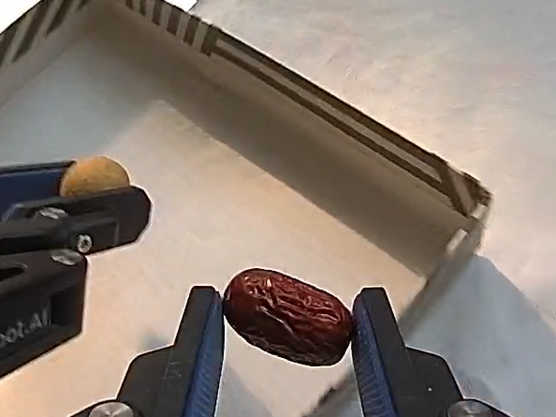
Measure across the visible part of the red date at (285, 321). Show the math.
Real size ~ 1.6 cm
Opposite edges: (272, 352), (302, 281)
Apparent size = sqrt((302 - 272)**2 + (352 - 281)**2) = 77 px
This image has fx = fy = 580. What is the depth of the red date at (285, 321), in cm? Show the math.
Depth = focal length * real size / apparent size = 580 * 1.6 / 77 = 12.1 cm
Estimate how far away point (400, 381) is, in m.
0.086
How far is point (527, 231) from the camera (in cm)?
18.6
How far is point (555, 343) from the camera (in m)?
0.163
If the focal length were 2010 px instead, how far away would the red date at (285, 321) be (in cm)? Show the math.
Depth = focal length * real size / apparent size = 2010 * 1.6 / 77 = 41.8 cm
